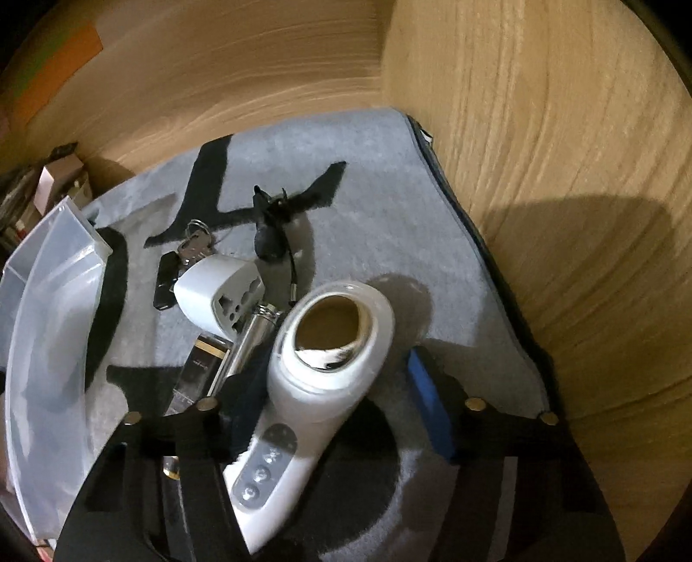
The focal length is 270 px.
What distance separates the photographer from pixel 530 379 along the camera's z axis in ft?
0.348

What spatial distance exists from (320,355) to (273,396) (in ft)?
0.085

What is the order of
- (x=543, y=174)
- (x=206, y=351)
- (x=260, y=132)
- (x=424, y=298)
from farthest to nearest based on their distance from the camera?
(x=260, y=132), (x=424, y=298), (x=206, y=351), (x=543, y=174)

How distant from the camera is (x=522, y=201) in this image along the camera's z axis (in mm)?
108

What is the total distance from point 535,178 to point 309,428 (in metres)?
0.149

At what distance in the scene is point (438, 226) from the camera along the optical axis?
16.4 cm

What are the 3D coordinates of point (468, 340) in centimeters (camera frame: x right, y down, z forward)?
(6.6, 2.8, 12.4)

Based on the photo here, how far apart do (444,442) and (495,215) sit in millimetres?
128

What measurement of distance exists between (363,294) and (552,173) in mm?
103

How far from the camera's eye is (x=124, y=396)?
120 millimetres

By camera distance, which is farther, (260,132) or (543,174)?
(260,132)

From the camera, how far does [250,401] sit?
81 millimetres

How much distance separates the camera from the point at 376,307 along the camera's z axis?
10.6cm

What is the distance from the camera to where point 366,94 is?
0.876 ft

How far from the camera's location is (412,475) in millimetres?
93

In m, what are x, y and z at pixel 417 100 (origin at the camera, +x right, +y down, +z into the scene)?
(0.068, -0.162, 0.183)

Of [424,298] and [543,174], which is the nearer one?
[543,174]

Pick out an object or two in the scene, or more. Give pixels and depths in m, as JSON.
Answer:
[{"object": "silver tube", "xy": [251, 342], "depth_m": 0.119}, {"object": "white plug adapter", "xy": [221, 294], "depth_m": 0.110}, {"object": "black clip", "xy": [270, 225], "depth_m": 0.158}]
